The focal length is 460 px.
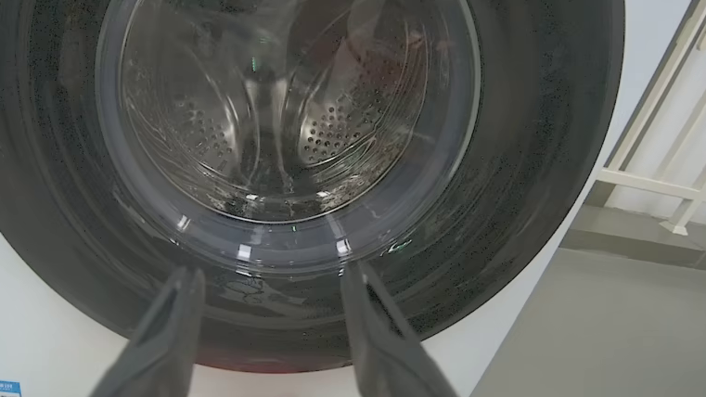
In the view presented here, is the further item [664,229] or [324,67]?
[664,229]

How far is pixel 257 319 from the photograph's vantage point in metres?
0.385

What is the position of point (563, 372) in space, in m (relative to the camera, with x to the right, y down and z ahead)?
(0.370, 0.309, 0.863)

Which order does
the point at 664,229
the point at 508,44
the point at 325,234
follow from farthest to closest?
the point at 664,229
the point at 325,234
the point at 508,44

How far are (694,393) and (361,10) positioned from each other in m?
0.973

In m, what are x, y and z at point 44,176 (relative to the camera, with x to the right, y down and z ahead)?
(-0.216, -0.015, 0.292)

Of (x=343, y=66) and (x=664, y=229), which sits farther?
(x=664, y=229)

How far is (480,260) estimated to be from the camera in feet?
1.287

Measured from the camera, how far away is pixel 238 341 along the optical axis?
384 millimetres

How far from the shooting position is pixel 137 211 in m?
0.346

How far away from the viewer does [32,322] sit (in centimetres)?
37.5

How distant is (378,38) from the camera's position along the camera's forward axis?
0.349 metres

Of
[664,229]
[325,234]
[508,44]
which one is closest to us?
[508,44]

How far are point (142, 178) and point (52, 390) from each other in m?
0.264

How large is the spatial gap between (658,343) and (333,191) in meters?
0.947

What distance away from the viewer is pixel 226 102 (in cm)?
35.3

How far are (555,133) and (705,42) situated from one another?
3.253 ft

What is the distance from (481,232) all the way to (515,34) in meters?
0.151

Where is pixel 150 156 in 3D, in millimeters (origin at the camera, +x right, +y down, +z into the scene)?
(-161, -34, 347)

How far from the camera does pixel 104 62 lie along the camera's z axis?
0.970 feet

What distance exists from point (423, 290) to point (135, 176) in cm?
25.7

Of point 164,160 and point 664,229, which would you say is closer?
point 164,160

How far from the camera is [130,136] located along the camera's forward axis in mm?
332
